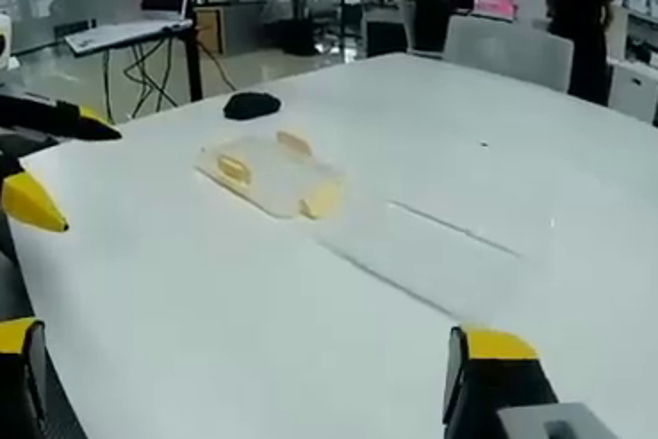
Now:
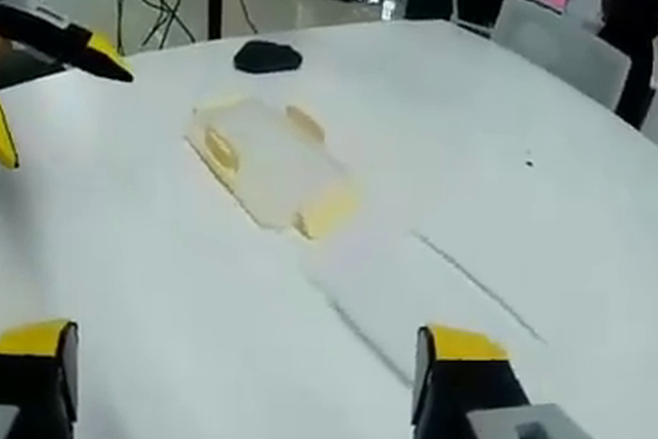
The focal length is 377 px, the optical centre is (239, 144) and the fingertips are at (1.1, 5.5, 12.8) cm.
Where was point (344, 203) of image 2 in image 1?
[339, 192]
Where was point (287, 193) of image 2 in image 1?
[291, 192]
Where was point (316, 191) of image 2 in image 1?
[314, 188]
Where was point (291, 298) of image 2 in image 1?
[311, 258]
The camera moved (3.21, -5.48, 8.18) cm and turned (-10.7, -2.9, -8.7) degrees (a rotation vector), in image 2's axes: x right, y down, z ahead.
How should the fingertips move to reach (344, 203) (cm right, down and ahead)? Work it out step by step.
In image 1: (339, 192)
Lens distortion: small
Corrected for the turn = (339, 192) rotated by (10.7, 2.9, 8.7) degrees = (355, 138)
Shift in y = 138 - 203 = -65 px
Pixels from centre = 138 - 144 = -6 px
Depth = (focal length * move down - pixels from centre * move ahead) / shift = (377 * (-5.48) - (-6) * 8.18) / (-65) = (-2065.96 - (-49.08)) / (-65) = -2016.88 / (-65) = 31.0 cm
Right of the camera: about 9.0 cm
Down from the camera: about 5.0 cm
Offset = (right, down, depth) - fingertips = (9.0, 5.0, 31.0) - (1.1, 5.5, 12.8) = (7.9, -0.5, 18.2) cm
If I closed now, would that point be between the fingertips? no
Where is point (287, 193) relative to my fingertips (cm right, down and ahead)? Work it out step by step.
In image 1: (291, 192)
Lens distortion: small
Corrected for the turn = (291, 192) rotated by (10.7, 2.9, 8.7) degrees = (308, 130)
Shift in y = 130 - 193 = -63 px
Pixels from centre = 130 - 144 = -14 px
Depth = (focal length * move down - pixels from centre * move ahead) / shift = (377 * (-5.48) - (-14) * 8.18) / (-63) = (-2065.96 - (-114.52)) / (-63) = -1951.44 / (-63) = 31.0 cm
Right of the camera: about 4.1 cm
Down from the camera: about 4.1 cm
Offset = (right, down, depth) - fingertips = (4.1, 4.1, 31.0) - (1.1, 5.5, 12.8) = (3.0, -1.4, 18.2) cm
If I closed now, would that point be between the fingertips? no
